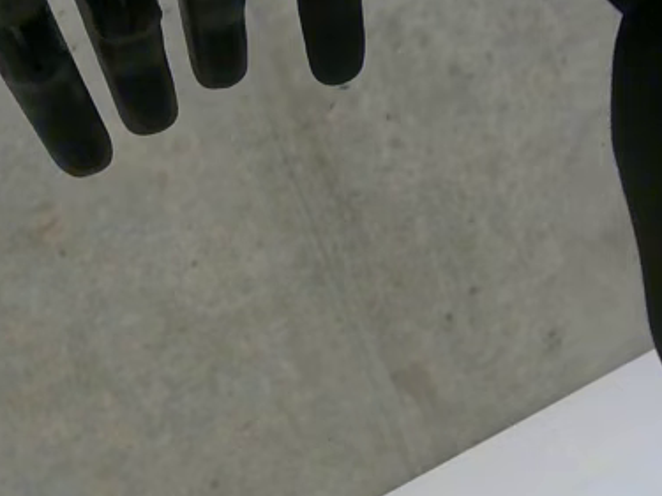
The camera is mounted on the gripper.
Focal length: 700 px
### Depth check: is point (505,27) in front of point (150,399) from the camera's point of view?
No

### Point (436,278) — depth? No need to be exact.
77cm

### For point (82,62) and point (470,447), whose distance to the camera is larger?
Point (470,447)

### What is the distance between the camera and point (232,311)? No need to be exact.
71cm

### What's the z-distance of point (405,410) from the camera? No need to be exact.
76cm

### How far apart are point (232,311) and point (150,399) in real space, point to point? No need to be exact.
12cm

